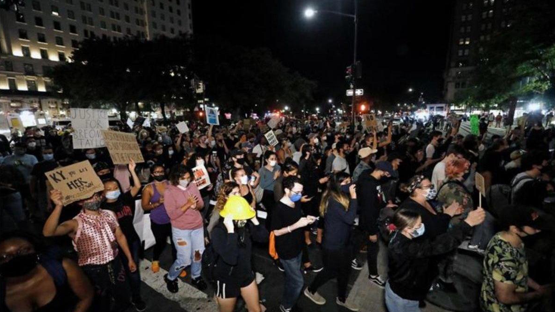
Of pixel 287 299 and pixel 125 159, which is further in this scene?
pixel 125 159

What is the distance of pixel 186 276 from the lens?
513cm

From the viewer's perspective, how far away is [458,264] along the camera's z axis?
529 cm

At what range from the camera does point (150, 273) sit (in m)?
5.27

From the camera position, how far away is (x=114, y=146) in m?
5.25

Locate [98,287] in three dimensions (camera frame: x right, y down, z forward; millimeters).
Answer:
(-2223, 1627, 3666)

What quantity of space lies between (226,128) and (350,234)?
16.0 metres

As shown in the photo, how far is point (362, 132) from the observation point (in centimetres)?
1837

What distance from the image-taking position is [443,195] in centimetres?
448

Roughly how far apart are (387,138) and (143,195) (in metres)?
8.40

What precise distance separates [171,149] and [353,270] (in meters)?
8.27

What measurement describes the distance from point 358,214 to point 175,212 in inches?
185

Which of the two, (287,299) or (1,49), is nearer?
(287,299)

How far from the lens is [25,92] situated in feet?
203

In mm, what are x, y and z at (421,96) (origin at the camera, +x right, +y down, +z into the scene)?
(38750, -16158, 79754)

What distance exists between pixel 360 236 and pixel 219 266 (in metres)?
3.97

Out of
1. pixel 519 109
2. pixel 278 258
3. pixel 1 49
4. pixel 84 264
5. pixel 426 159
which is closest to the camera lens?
pixel 84 264

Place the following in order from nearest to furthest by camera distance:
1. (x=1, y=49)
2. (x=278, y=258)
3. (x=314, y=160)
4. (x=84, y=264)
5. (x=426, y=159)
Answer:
(x=84, y=264) → (x=278, y=258) → (x=314, y=160) → (x=426, y=159) → (x=1, y=49)

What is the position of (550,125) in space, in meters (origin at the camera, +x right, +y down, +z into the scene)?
(19.09, -2.11, 20.72)

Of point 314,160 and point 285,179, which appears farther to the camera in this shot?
point 314,160

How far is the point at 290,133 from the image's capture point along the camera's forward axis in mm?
15158

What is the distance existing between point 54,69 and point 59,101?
35.2 m

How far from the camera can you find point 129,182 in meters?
6.17
